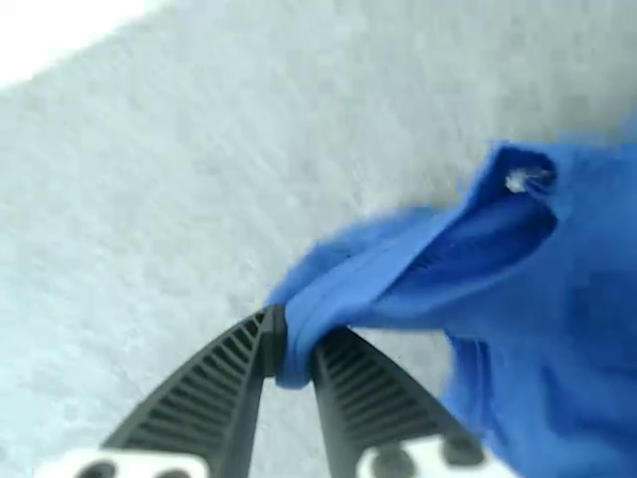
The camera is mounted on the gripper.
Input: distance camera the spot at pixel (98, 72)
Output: 41.2cm
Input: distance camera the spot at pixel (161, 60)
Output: 38.4cm
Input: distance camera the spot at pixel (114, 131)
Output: 38.5cm
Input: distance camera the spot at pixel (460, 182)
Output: 26.6cm
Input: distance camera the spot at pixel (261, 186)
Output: 31.7cm
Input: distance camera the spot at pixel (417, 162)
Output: 27.8cm
